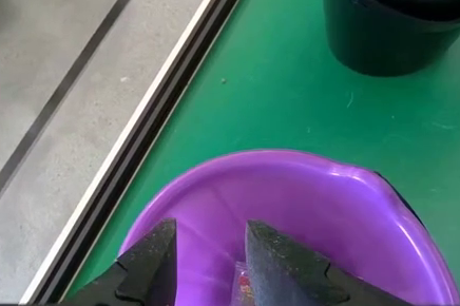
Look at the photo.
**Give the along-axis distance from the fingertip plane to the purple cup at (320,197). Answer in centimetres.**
It's 8.4 centimetres.

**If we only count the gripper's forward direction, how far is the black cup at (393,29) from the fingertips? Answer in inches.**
It's 6.7 inches.

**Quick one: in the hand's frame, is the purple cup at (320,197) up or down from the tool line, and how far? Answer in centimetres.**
The gripper should go 2.5 centimetres down.

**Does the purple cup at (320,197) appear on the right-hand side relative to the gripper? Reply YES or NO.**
YES

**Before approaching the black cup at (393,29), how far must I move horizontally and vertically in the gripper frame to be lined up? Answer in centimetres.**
Move 14.3 centimetres to the right and 7.1 centimetres up.

